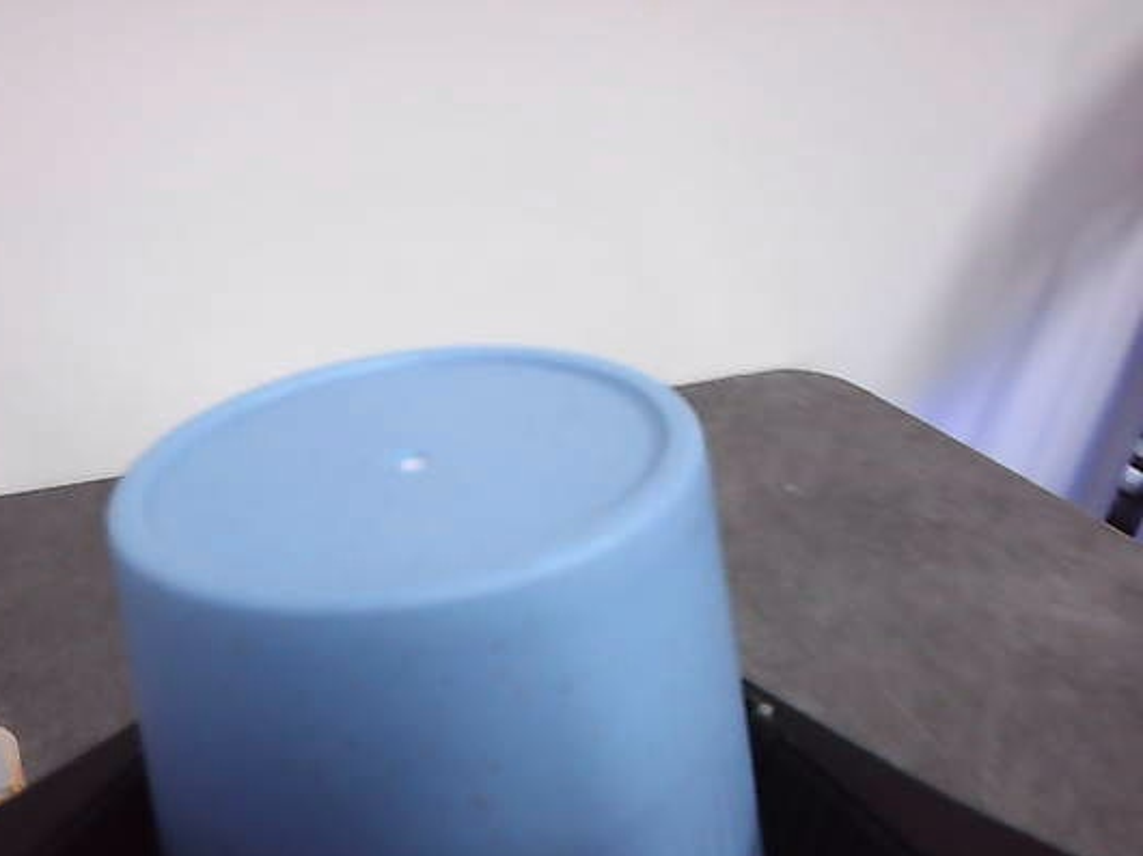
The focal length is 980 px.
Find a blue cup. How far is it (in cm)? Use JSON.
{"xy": [421, 581], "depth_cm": 7.6}
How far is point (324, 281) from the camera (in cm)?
63.2
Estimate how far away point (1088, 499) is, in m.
1.182
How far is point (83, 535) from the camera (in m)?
0.591
